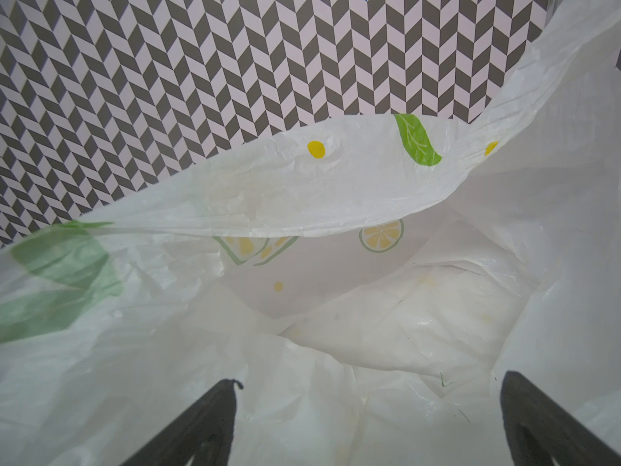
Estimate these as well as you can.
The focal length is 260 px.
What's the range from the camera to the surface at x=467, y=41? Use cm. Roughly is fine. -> 33 cm
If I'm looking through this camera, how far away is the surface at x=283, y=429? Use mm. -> 210 mm
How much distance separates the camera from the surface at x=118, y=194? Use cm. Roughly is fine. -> 51 cm
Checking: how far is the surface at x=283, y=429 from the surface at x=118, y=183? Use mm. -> 473 mm
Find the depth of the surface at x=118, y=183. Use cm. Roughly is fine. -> 50 cm
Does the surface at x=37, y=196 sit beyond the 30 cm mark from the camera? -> Yes
